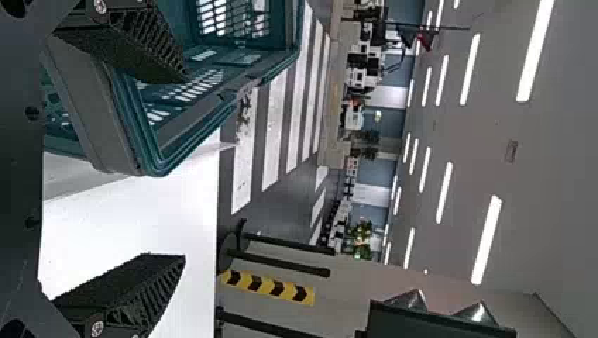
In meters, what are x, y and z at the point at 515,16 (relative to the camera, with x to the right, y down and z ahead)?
(2.916, -2.048, 4.083)

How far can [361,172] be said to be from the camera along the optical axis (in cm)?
1452.3

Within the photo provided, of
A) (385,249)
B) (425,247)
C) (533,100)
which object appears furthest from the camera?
(385,249)

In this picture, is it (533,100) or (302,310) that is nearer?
(302,310)

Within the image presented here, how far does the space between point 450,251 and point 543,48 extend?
3365 mm

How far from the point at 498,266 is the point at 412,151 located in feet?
26.46

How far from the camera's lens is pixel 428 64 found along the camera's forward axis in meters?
10.27

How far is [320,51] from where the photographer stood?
520.9 centimetres

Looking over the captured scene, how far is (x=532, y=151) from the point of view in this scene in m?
3.14

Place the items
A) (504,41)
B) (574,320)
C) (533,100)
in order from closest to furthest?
(574,320) → (533,100) → (504,41)

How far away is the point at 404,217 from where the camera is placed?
10297mm

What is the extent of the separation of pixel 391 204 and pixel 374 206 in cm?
87.5

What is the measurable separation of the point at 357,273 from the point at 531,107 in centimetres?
261.6

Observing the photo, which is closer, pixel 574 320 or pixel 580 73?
pixel 574 320

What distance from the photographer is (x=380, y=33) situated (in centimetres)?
914.8

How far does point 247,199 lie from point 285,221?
5.925 ft

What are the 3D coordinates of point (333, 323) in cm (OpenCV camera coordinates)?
(27.1, 123.0, 239.9)

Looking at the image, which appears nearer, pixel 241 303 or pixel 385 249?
pixel 241 303

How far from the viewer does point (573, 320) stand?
2.26m

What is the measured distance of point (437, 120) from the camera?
7771 mm

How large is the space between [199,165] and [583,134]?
313.8cm

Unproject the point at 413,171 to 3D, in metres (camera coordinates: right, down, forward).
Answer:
(3.694, 0.114, 9.833)

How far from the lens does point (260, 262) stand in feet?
7.97
